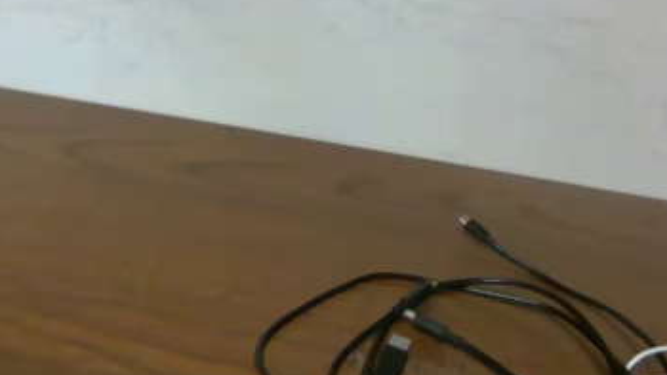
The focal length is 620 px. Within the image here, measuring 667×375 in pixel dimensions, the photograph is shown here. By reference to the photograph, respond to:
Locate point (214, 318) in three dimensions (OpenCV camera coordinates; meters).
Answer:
(-0.071, 0.079, 0.361)

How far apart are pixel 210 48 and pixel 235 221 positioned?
0.200 meters

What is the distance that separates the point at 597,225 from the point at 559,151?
0.087 m

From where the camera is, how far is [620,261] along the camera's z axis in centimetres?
50.1

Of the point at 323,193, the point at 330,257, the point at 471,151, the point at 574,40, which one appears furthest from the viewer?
the point at 471,151

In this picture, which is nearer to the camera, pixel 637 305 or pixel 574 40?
pixel 637 305

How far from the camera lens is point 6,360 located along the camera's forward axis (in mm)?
304

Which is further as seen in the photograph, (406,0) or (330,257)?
(406,0)

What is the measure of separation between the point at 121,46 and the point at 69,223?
0.225 metres

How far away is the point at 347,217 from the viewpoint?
0.491 meters

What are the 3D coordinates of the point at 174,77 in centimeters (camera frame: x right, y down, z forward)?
(-15.3, -10.5, 59.2)

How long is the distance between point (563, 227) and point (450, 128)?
0.138 m

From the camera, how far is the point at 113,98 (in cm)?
60.4

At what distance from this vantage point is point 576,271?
0.478 metres

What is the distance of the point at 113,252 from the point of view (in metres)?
0.402

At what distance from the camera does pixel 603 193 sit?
613 millimetres

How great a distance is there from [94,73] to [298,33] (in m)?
0.203

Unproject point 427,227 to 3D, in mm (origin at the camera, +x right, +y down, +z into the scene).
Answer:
(74, 33, 499)

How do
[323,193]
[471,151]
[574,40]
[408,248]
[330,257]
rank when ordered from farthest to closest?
[471,151] → [574,40] → [323,193] → [408,248] → [330,257]

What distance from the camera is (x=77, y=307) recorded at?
349mm

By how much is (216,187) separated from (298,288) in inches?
5.54

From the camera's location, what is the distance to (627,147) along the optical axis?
0.601m

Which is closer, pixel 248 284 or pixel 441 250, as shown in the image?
pixel 248 284
